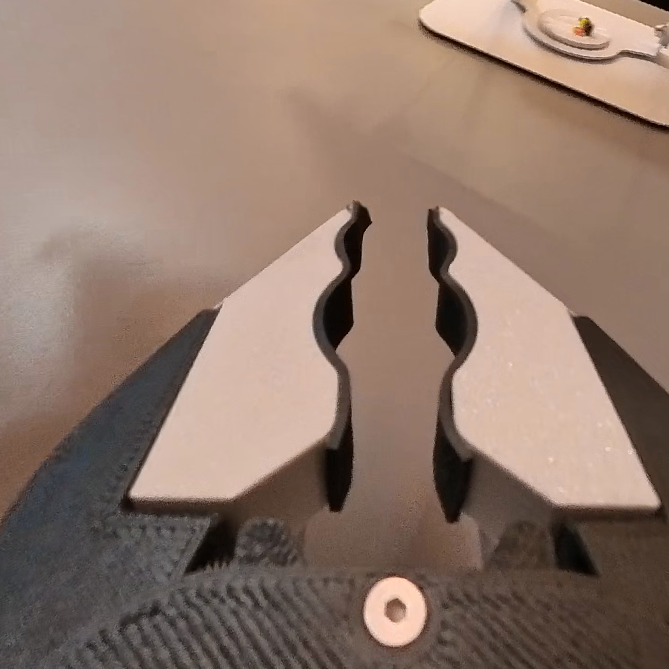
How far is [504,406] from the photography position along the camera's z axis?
76 millimetres

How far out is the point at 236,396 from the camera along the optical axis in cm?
8.2

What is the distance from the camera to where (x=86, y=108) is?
28.4 centimetres

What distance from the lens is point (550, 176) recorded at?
11.13 inches

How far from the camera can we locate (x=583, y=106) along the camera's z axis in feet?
1.07

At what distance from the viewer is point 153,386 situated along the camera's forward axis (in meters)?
0.09

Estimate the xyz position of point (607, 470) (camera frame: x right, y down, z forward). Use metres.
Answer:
(0.036, 0.017, 0.067)

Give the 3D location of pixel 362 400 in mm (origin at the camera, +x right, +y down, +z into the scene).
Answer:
(12, 24, 203)

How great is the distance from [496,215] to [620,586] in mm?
231

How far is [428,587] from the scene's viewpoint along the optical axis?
55 mm

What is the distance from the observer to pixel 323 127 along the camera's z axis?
291 millimetres

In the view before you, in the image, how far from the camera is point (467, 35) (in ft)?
1.18

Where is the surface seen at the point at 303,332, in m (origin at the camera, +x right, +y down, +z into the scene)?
(-0.005, -0.001, 0.091)
